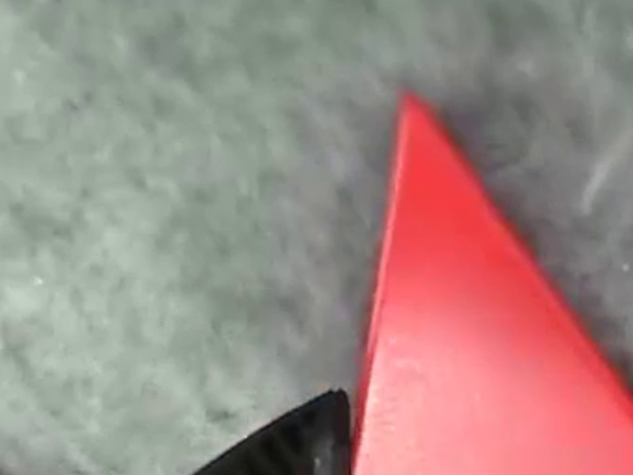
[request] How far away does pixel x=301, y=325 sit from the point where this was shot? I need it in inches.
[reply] 4.7 inches
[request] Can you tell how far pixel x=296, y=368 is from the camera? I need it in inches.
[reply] 4.9 inches
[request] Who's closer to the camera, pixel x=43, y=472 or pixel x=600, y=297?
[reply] pixel x=600, y=297
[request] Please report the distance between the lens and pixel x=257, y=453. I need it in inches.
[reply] 4.2 inches
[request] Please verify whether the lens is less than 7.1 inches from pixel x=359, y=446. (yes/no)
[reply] yes
